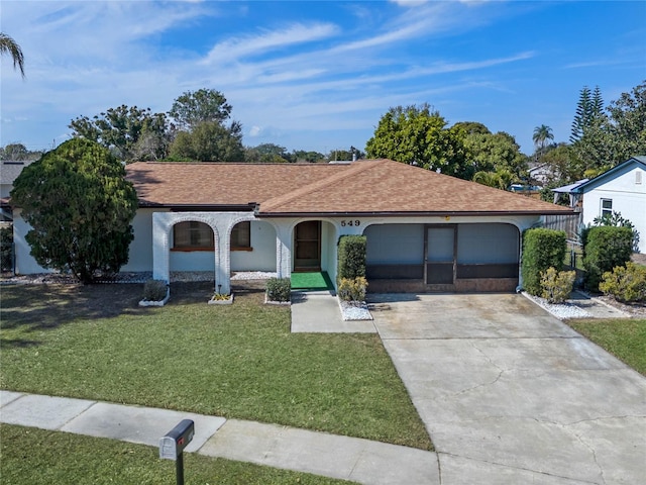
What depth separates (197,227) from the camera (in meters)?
18.5

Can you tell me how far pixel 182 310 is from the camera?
1380cm

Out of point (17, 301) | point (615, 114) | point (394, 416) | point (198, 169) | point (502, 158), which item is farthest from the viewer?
point (502, 158)

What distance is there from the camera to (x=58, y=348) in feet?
35.4

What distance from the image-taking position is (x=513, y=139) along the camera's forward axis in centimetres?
5581

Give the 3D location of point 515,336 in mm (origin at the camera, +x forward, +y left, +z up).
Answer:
(12078, -4262, -2092)

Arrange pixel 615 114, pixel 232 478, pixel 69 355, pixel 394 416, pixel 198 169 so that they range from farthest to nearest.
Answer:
pixel 615 114, pixel 198 169, pixel 69 355, pixel 394 416, pixel 232 478

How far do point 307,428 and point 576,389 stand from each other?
483 centimetres

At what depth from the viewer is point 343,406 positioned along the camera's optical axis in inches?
330

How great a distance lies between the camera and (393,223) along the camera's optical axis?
15445 mm

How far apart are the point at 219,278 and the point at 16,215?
24.8 ft

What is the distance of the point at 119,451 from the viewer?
6.92m

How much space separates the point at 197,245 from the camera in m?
18.6

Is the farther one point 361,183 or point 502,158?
point 502,158

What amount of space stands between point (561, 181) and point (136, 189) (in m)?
30.5

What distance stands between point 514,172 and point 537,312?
109 feet

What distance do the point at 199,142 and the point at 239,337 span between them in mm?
41659

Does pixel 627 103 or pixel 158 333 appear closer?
pixel 158 333

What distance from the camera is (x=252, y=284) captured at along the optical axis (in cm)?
1692

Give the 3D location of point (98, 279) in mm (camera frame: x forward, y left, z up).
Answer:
(17109, 7052, -1157)

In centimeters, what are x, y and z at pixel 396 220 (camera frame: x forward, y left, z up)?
(1512, -203, 60)

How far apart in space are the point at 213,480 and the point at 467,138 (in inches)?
1833

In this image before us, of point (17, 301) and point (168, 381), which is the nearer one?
point (168, 381)
